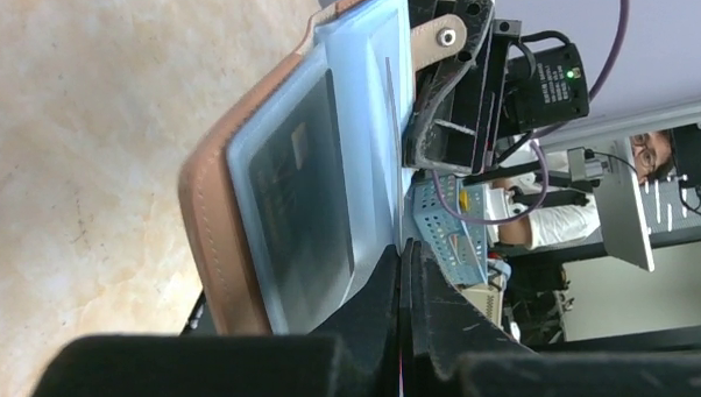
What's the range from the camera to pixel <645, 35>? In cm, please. 67.2
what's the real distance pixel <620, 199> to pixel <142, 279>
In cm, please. 99.1
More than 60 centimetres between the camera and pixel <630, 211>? Yes
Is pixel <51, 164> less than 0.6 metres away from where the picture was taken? Yes
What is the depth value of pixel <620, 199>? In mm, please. 1018
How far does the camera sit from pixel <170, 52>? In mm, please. 379
